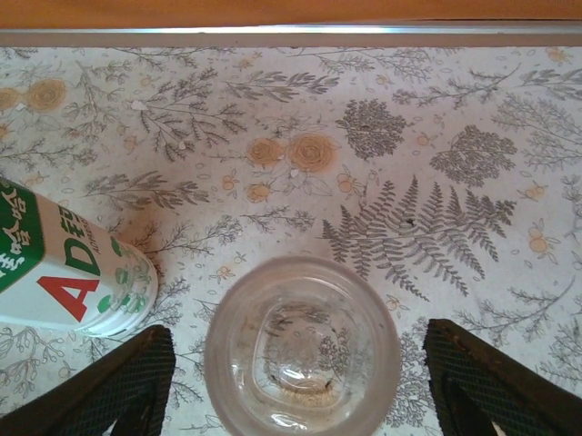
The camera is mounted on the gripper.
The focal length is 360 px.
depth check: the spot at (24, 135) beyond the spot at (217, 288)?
yes
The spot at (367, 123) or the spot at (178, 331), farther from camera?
the spot at (367, 123)
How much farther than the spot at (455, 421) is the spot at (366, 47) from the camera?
roughly 0.265 meters
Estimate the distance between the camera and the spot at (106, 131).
roughly 0.318 meters
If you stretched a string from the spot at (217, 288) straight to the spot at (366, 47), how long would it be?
roughly 0.267 meters
